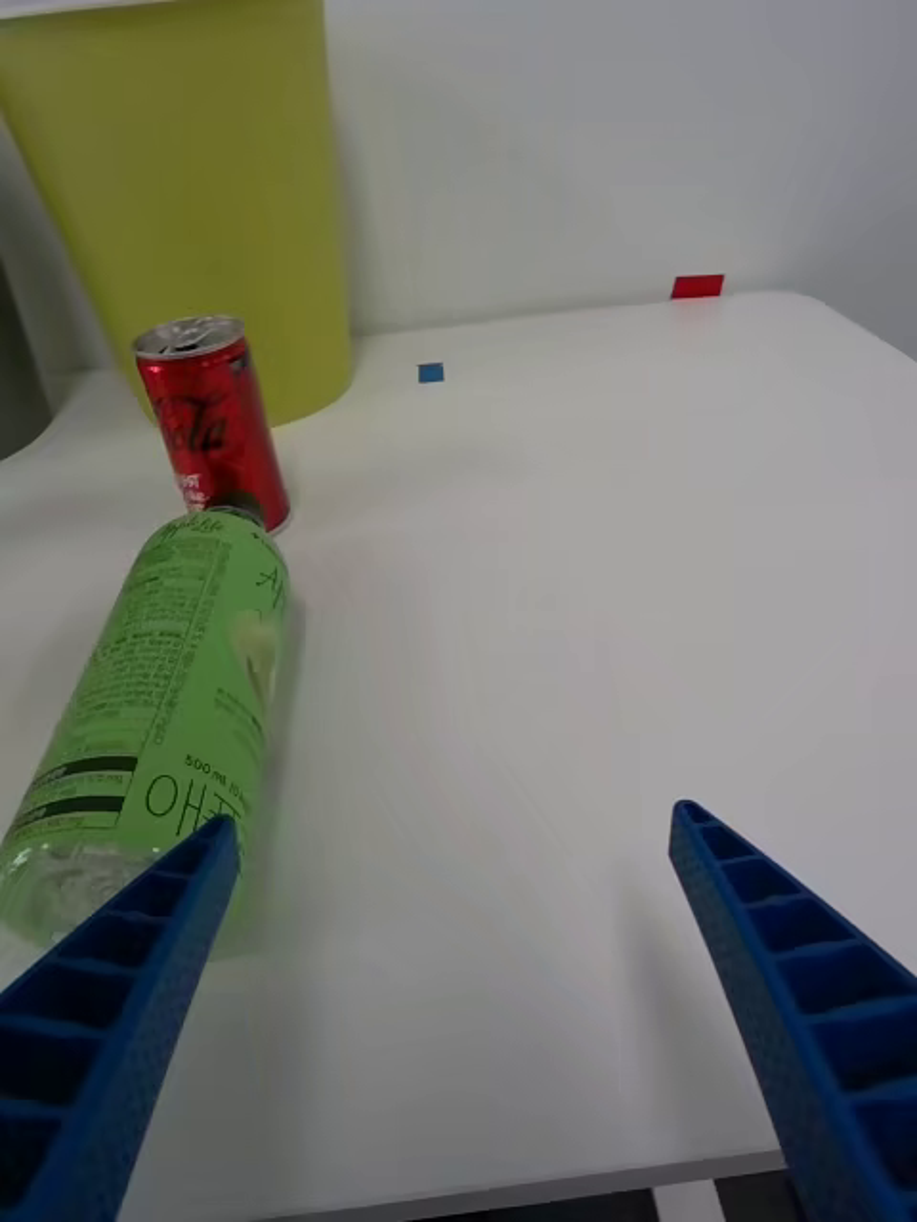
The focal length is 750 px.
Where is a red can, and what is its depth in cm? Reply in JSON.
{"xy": [213, 422], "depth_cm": 34.8}
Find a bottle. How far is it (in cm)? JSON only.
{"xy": [161, 707], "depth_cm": 21.5}
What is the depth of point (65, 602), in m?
0.37
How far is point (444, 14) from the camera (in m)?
0.51
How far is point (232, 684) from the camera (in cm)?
23.8
